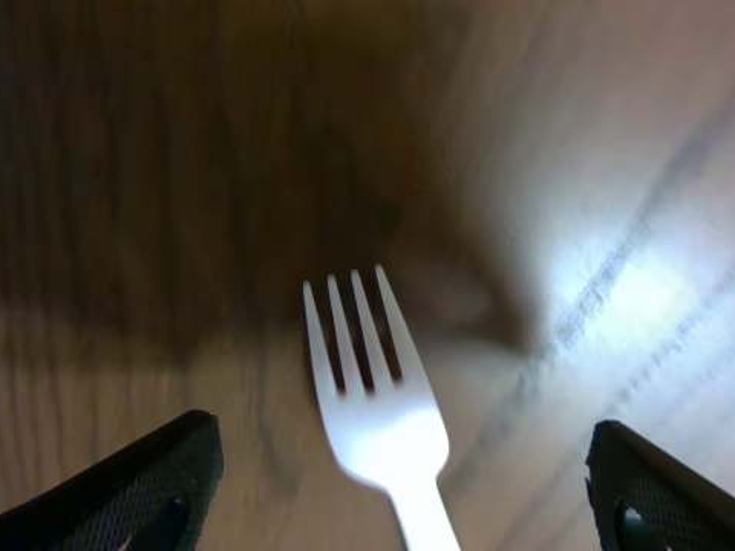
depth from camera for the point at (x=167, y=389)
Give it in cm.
11.7cm
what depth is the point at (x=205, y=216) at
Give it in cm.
10.0cm
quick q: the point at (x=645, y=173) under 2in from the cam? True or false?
False
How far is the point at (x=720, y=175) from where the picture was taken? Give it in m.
0.091m
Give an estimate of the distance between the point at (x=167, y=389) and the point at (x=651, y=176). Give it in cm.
11.3cm
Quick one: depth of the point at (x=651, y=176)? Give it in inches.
3.6in
